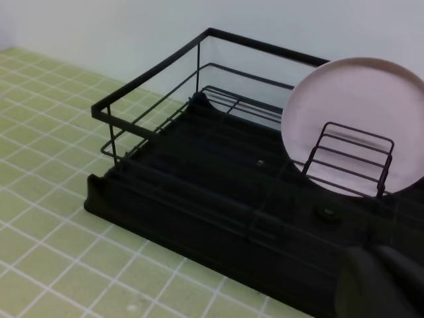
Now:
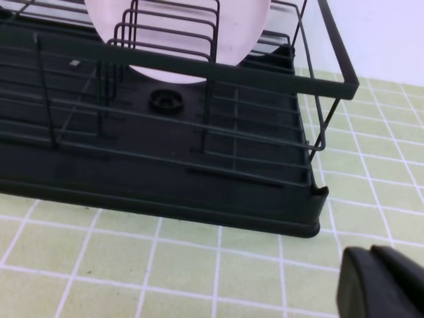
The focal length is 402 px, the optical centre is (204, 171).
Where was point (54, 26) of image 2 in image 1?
[248, 129]
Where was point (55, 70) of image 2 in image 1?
[246, 169]
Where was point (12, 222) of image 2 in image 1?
[208, 292]
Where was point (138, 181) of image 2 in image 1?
[300, 281]
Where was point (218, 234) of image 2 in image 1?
out of view
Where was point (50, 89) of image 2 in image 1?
[241, 186]
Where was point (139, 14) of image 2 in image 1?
[320, 137]
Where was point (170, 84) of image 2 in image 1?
[335, 194]
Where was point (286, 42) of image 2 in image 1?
out of view
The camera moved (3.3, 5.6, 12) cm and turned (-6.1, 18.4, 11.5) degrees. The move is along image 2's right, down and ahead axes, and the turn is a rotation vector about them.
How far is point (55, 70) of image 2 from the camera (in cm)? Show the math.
Match in image 1: (246, 169)
Lens distortion: small
Without the rotation = (246, 169) rotated by (6.1, -18.4, -11.5) degrees = (110, 130)
Parallax in y = 130 - 70 = 60 px
Pixels from centre = 130 - 171 = -41 px
Depth = (focal length · move down - pixels from centre · move ahead) / parallax = (402 · 5.6 - (-41) · 12) / 60 = (2251.2 - (-492)) / 60 = 2743.2 / 60 = 45.7 cm
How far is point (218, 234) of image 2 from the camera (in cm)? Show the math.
Match in image 1: out of view, so can't triangulate
Depth by eye ≈ 33.6 cm
